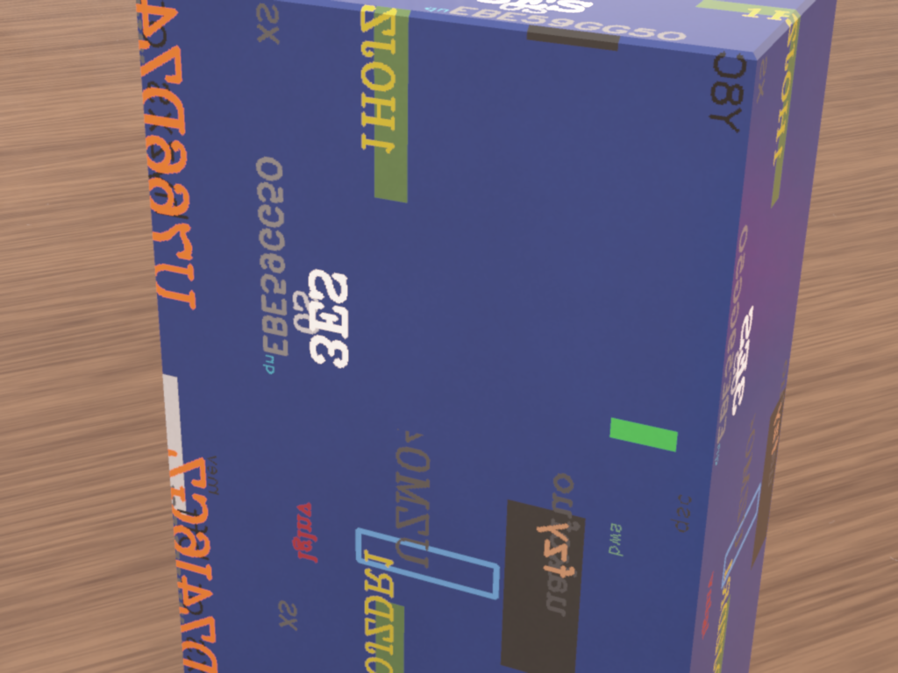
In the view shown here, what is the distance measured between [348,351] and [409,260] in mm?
20

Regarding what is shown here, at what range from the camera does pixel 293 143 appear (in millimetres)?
221

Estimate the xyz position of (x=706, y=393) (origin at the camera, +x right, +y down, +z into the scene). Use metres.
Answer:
(0.036, 0.008, 0.210)

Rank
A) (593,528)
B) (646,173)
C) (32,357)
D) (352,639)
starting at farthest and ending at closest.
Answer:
(32,357) > (352,639) > (593,528) > (646,173)

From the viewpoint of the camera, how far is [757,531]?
269 mm

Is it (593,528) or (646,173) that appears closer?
(646,173)

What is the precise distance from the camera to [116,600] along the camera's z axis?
0.358m

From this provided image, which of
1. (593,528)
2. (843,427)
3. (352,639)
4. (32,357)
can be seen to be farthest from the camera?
(32,357)

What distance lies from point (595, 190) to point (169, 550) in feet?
0.685

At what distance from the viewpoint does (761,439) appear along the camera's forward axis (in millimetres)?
253

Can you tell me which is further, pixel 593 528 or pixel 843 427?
pixel 843 427

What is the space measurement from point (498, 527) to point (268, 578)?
0.048 m

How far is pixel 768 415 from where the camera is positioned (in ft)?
0.836

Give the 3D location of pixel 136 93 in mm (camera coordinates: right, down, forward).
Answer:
(-154, -120, 737)

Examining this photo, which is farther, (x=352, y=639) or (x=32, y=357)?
(x=32, y=357)

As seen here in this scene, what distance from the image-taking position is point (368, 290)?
226mm

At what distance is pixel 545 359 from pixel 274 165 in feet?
0.164

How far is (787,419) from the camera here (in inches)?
17.56

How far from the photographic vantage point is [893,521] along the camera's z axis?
0.396 meters

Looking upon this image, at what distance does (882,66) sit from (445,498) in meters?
0.643

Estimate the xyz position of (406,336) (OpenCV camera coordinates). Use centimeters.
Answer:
(-0.6, 0.0, 22.7)

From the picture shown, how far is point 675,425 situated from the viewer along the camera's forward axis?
0.214m

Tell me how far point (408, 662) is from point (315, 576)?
21mm
